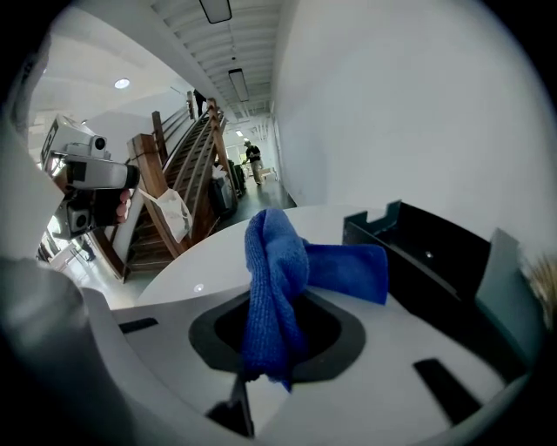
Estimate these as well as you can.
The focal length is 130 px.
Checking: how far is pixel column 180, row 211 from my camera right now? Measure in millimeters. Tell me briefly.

Somewhere near 832 millimetres.

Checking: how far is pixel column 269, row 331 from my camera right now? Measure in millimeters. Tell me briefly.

Somewhere near 61 millimetres.

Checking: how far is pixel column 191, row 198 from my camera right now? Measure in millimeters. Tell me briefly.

Somewhere near 1473 millimetres.

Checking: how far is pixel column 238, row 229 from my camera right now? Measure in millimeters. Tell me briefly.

Somewhere near 287 millimetres.

